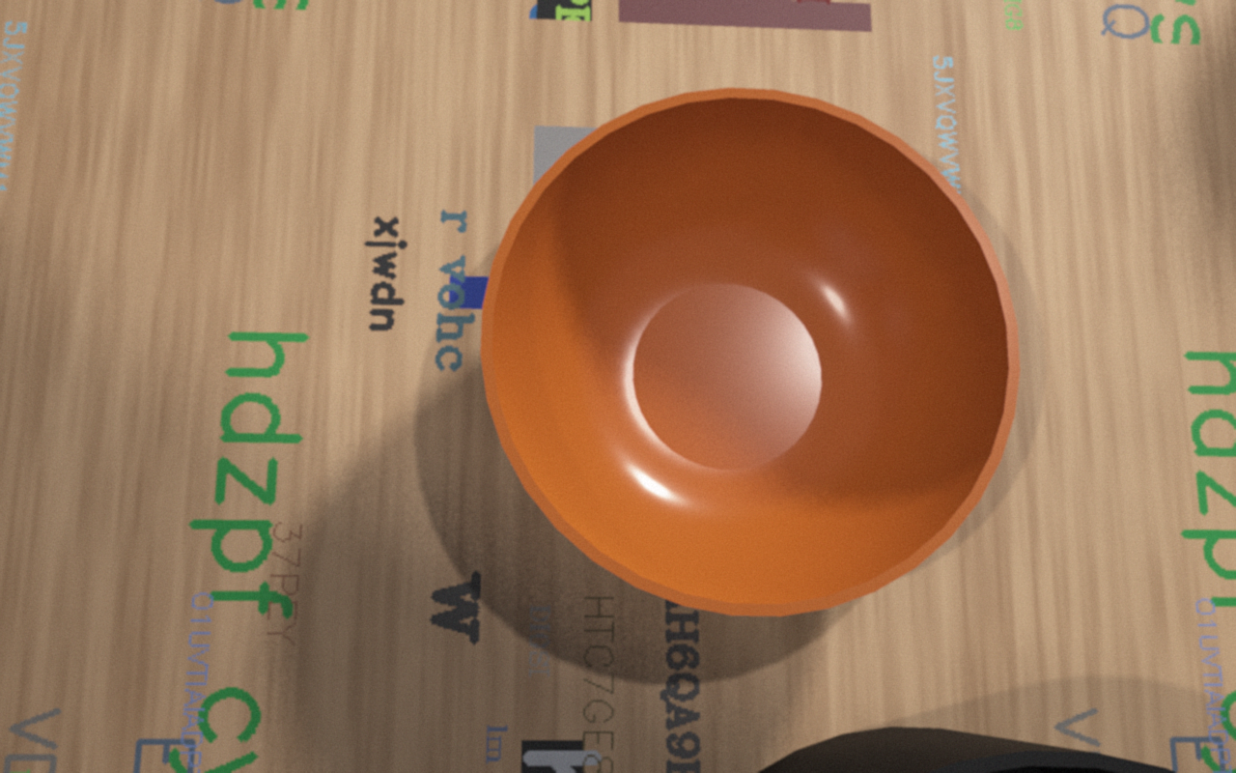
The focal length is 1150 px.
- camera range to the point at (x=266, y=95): 35.7 centimeters
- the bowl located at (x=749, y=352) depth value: 34.6 centimeters
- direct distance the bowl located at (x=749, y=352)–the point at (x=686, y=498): 4.9 centimeters
